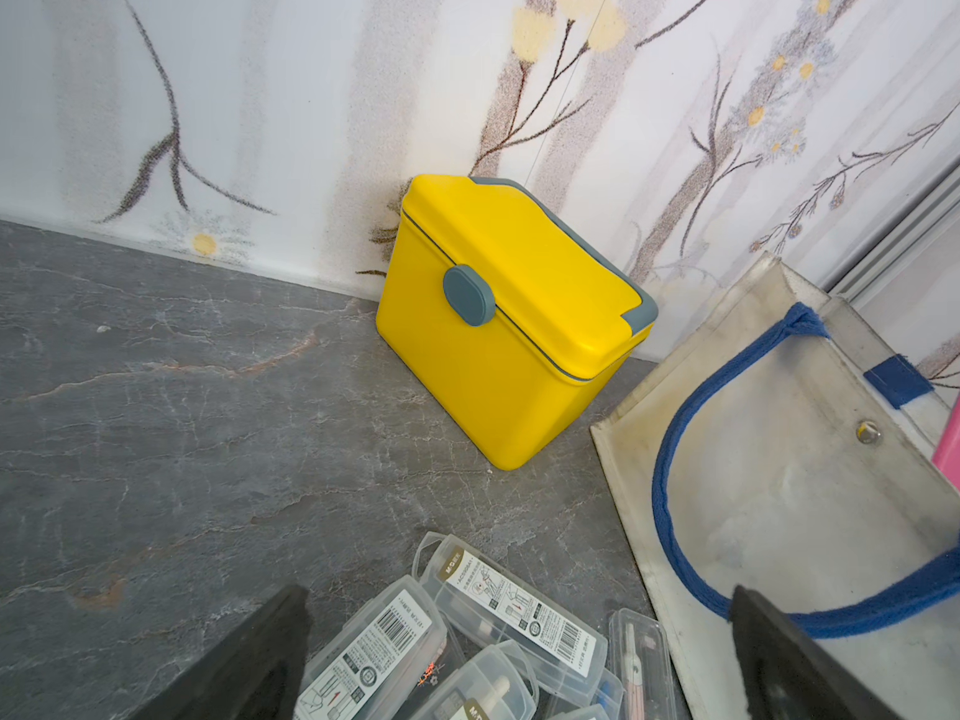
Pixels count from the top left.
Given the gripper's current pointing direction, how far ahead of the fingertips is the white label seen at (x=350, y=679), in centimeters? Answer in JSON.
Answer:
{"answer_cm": 4.9}
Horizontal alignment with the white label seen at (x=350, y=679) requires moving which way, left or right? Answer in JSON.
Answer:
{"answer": "left"}
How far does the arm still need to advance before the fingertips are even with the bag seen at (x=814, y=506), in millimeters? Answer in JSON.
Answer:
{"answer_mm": 123}
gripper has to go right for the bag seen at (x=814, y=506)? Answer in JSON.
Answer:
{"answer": true}
